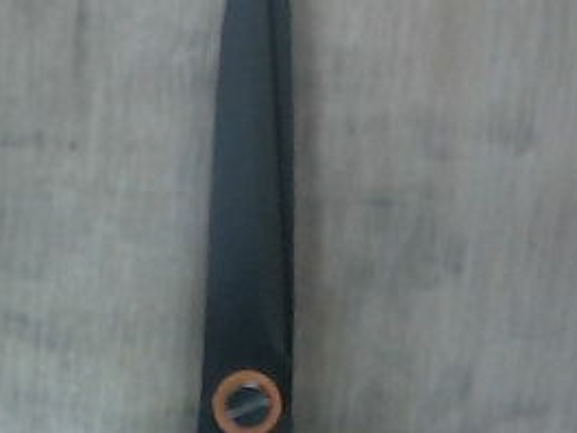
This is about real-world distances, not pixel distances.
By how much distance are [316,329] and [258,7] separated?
50 mm

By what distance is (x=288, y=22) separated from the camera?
0.489 feet

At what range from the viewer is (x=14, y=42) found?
0.151 metres

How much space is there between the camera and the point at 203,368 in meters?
0.147

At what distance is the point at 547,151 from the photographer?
6.15 inches

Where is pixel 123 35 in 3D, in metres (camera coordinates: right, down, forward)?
(-0.025, -0.027, 0.152)

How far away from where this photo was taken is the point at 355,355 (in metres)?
0.159

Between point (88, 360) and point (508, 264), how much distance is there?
0.067 m

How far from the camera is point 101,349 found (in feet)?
0.513

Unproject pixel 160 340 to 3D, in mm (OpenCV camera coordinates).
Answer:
(-20, 20, 157)

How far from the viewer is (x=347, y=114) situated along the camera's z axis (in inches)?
6.06

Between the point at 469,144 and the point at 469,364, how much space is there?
34 mm

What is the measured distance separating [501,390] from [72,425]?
0.068 m

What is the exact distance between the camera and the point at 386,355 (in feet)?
0.520

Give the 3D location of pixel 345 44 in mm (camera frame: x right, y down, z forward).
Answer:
(8, -26, 153)

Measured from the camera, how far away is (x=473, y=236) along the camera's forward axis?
0.157 m

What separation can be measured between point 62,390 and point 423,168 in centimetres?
6.6

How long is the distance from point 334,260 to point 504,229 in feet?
0.086
